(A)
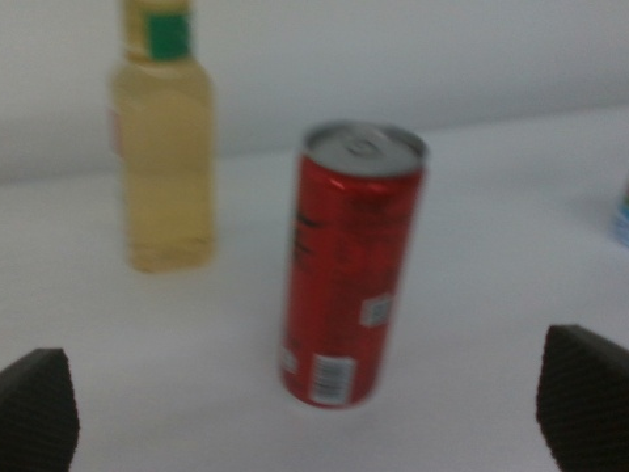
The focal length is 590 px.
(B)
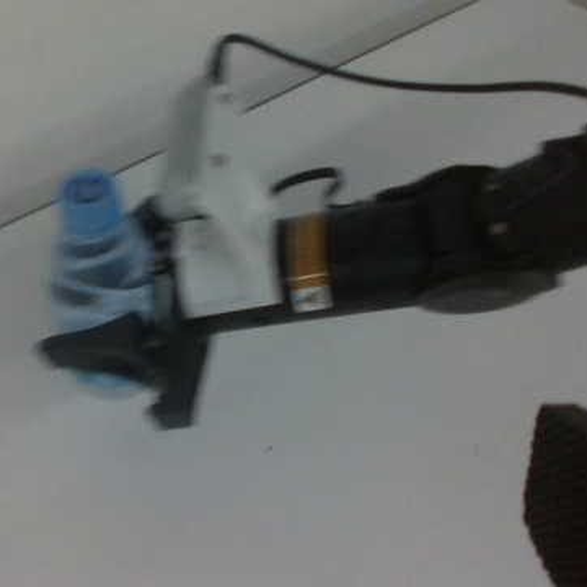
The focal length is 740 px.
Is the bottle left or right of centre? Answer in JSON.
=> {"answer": "left"}
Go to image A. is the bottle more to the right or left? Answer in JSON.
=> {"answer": "left"}
